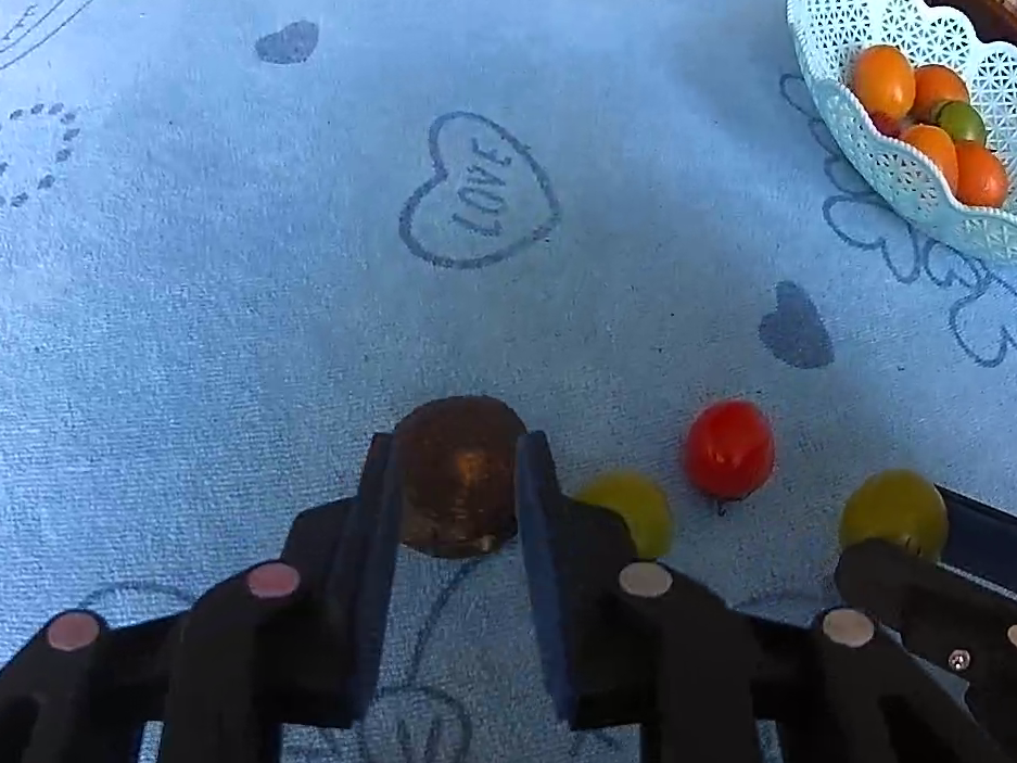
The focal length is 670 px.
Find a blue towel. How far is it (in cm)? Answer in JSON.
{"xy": [206, 262], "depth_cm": 21.0}
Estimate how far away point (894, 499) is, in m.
0.12
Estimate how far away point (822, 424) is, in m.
0.19
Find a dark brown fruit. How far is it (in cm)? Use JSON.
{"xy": [461, 475], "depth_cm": 14.6}
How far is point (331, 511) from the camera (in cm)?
9.8
